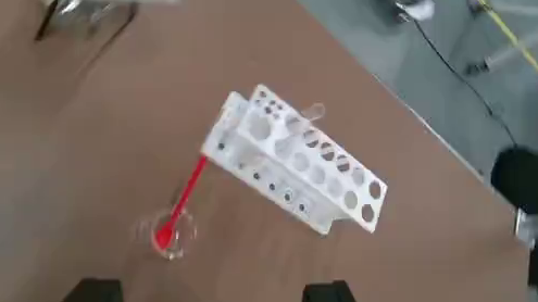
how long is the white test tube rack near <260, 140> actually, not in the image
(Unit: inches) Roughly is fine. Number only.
9
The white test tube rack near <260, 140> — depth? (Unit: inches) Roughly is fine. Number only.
18
